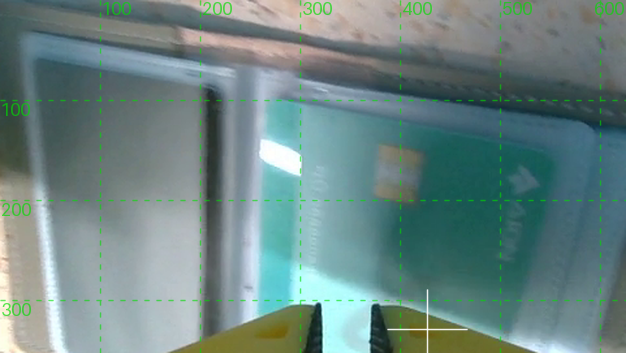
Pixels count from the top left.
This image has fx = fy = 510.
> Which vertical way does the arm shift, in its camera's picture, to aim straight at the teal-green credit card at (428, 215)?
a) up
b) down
a
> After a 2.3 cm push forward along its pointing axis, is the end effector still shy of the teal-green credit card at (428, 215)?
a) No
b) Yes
a
